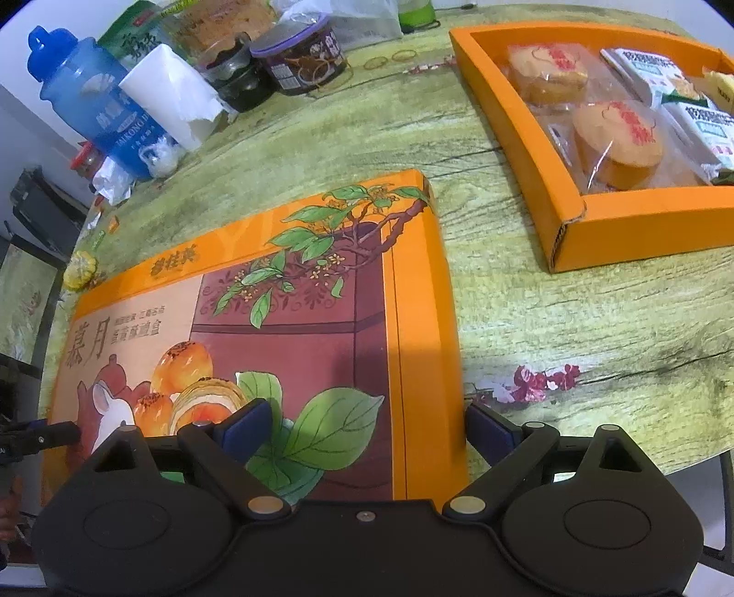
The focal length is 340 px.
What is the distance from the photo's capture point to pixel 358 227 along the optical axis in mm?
140

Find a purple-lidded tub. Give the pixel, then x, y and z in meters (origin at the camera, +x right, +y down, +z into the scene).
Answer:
[298, 55], at (-0.076, -0.296, 0.292)

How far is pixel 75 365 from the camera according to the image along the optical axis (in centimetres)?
18.6

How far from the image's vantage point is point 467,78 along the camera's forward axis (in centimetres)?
25.2

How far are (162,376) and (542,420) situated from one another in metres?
0.195

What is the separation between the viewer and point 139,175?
0.397 meters

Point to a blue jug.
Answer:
[87, 92]

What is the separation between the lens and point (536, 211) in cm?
17.9

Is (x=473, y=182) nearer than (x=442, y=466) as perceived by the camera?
No

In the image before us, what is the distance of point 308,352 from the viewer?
0.123 metres

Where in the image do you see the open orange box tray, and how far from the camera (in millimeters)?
(592, 216), 132 millimeters

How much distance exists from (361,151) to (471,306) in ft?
0.558

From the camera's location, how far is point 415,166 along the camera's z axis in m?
0.244

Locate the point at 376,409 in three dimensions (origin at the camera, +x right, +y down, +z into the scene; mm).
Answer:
(3, 29, 110)

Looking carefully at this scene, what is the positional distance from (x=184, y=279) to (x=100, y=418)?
0.103 meters

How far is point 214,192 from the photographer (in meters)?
0.318

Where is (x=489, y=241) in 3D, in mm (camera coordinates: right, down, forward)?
(77, -51, 204)

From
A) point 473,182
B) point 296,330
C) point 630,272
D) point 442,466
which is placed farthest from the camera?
point 473,182

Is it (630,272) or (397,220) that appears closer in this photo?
(397,220)

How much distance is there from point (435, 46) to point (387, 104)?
0.135m
